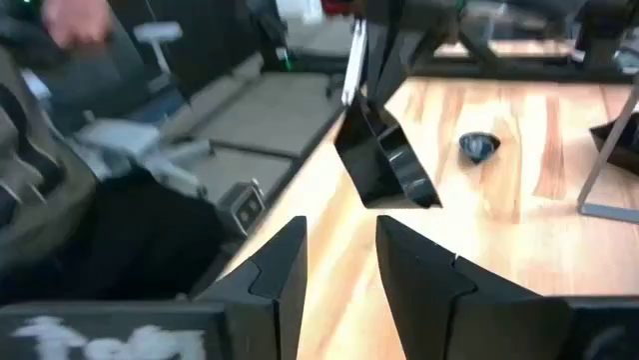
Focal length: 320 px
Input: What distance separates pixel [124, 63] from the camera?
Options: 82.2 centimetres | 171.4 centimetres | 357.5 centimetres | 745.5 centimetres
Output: 171.4 centimetres
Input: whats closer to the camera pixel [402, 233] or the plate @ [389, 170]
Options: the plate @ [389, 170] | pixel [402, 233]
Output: pixel [402, 233]
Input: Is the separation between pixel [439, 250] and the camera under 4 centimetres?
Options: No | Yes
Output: No
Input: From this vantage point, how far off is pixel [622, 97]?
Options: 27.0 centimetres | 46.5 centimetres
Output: 46.5 centimetres
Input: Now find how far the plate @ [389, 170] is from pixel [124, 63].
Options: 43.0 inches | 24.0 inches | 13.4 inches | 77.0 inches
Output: 77.0 inches
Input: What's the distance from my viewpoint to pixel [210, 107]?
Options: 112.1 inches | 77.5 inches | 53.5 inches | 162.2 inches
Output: 112.1 inches
